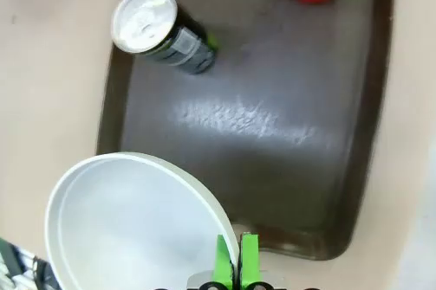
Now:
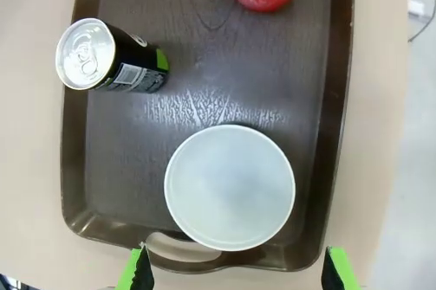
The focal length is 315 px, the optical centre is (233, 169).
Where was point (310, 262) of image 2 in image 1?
[342, 252]
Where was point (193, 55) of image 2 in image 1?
[240, 39]
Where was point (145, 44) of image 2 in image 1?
[196, 20]
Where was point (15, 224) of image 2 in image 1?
[41, 197]
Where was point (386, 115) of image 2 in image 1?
[422, 110]
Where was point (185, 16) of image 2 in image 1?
[234, 2]
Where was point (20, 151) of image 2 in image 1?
[56, 123]
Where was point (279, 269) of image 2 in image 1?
[308, 257]
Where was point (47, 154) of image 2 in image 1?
[84, 127]
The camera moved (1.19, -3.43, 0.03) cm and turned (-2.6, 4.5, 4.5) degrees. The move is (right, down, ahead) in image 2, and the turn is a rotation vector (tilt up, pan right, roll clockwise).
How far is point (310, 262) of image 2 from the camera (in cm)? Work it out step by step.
In image 1: (342, 252)
Lens distortion: too large to triangulate
Estimated depth ≈ 30.5 cm
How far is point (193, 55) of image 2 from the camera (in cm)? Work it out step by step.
In image 1: (240, 39)
Lens distortion: too large to triangulate
Estimated depth ≈ 30.0 cm
